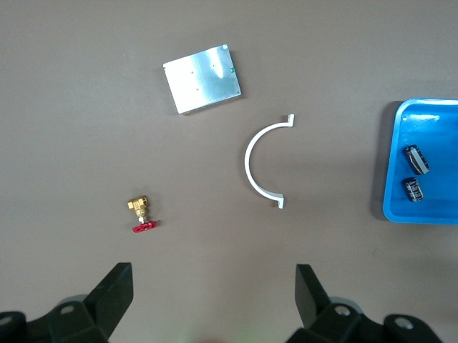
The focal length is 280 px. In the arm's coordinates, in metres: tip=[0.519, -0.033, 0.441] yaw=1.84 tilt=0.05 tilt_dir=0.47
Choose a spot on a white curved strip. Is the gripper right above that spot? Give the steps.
White curved strip: pixel (277, 196)
Going straight down, the gripper lands at: (224, 175)
Gap right in the image ≈ 0.112 m
Gap up in the image ≈ -0.045 m
Image right, in the arm's axes = (cos(yaw), sin(yaw)) = (cos(1.84), sin(1.84)) = (-0.266, 0.964)
Image up, in the arm's axes = (-sin(yaw), cos(yaw)) = (-0.964, -0.266)
Move = gap right × image right + gap up × image up = 0.112 × (-0.266, 0.964) + (-0.045) × (-0.964, -0.266) = (0.014, 0.120) m
Goal = tip + move = (0.519, -0.033) + (0.014, 0.120) = (0.533, 0.087) m
Length of the move = √(0.014² + 0.120²) = 0.121 m
Lined up (within 0.02 m)? 0.121 ≥ 0.02, so no
